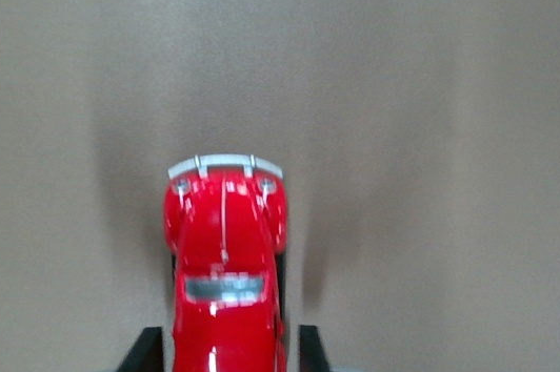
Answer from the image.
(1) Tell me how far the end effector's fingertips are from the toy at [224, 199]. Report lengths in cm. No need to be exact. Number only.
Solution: 7
